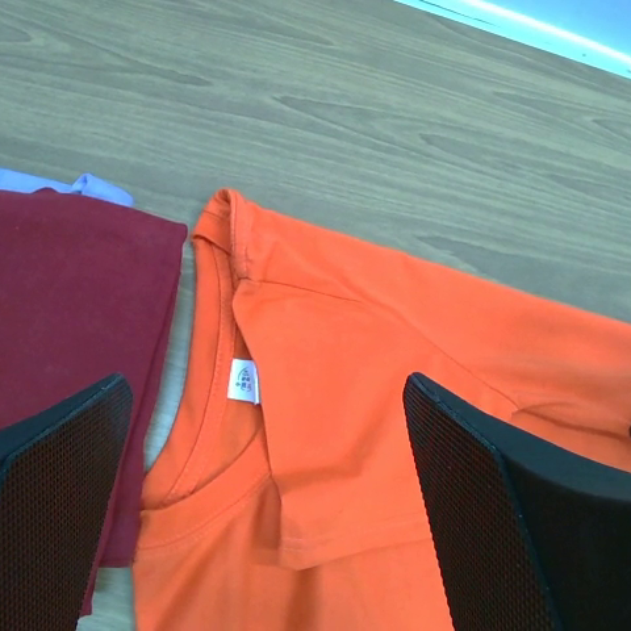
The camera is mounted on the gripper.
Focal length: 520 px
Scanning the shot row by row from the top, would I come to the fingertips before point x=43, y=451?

yes

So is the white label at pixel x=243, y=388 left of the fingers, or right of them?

left

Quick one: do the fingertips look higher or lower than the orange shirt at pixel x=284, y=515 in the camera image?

higher

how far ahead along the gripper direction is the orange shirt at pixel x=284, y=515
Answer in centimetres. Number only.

2.0

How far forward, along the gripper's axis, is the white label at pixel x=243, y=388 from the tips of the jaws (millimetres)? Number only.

93

